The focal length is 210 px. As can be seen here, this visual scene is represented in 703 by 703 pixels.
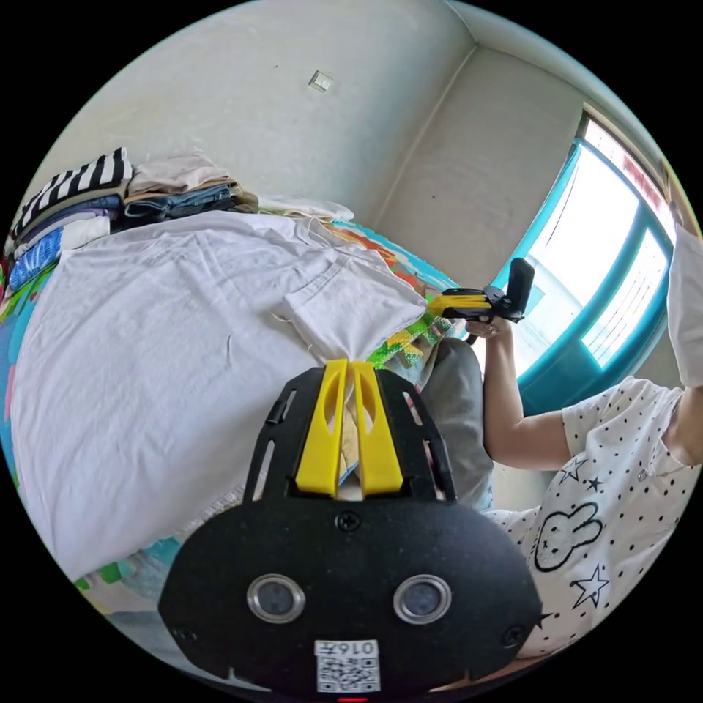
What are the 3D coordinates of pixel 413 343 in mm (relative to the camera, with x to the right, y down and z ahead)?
(107, -26, 375)

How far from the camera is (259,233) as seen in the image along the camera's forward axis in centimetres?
42.8

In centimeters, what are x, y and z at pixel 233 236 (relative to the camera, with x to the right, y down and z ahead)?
(-28.6, -28.2, 38.2)

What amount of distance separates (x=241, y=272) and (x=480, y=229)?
76.82 inches

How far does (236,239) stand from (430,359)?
19.96 inches

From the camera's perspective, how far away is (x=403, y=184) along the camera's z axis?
154.0cm

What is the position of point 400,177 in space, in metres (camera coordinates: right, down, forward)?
(0.423, -1.730, 1.514)

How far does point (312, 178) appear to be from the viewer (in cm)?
105.1

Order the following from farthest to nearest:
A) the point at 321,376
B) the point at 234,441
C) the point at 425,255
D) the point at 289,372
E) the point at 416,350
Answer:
1. the point at 425,255
2. the point at 416,350
3. the point at 289,372
4. the point at 234,441
5. the point at 321,376

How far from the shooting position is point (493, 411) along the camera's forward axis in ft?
1.309

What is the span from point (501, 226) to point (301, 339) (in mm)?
2002

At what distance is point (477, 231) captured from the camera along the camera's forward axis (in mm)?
1434

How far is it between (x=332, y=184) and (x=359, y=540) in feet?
5.756

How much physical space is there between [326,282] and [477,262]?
6.006ft

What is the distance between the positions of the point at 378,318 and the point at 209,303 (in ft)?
0.849

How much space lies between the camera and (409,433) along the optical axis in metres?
0.076

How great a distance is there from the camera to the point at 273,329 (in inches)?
9.64

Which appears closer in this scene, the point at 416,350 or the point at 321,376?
the point at 321,376

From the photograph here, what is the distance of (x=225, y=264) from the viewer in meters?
0.309

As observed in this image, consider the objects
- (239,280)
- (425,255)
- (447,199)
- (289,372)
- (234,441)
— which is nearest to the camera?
(234,441)

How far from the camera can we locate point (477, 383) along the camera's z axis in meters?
0.447

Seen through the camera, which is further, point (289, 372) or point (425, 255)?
point (425, 255)

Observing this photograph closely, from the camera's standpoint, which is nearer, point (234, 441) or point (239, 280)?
point (234, 441)
